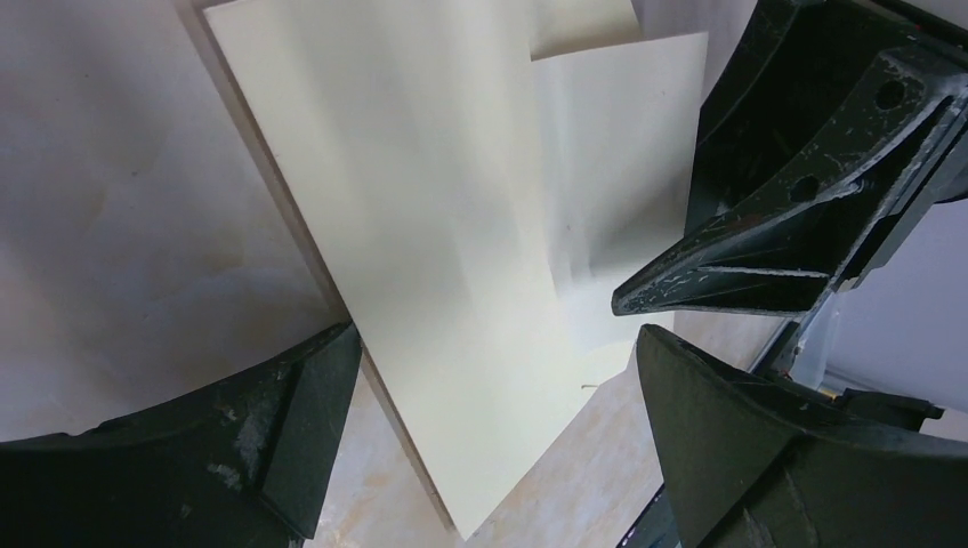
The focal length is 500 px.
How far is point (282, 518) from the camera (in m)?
0.10
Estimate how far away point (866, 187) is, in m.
0.16
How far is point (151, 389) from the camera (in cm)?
11.8
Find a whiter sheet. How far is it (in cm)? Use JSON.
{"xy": [620, 91], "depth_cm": 17.5}
